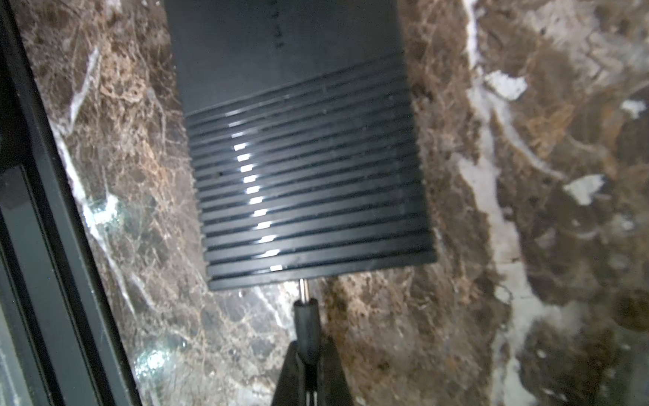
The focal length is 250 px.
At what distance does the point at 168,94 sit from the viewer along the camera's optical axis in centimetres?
10.4

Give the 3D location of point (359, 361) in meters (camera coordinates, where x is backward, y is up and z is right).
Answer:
(-0.095, -0.057, 0.013)

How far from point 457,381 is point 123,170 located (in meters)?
0.157

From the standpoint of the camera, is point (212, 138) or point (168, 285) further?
point (168, 285)

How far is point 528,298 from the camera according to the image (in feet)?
0.285

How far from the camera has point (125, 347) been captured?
11.1 cm

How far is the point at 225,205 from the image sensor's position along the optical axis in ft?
0.243

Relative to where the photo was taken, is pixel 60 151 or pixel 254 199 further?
pixel 60 151

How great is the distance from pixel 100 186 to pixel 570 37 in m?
0.186

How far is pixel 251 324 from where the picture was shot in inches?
3.98

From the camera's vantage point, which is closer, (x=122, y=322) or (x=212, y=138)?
(x=212, y=138)

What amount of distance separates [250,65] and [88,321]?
13.2cm

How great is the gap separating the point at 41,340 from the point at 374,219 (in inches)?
6.76

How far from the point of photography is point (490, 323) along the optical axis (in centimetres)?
8.9

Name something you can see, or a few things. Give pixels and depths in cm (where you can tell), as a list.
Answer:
- ribbed switch (304,172): 7.1 cm
- plug (306,324)

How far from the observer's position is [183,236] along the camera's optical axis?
10.5 centimetres

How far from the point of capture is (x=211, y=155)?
0.248 ft

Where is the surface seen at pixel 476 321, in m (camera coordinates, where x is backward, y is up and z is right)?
(-0.089, -0.039, 0.052)
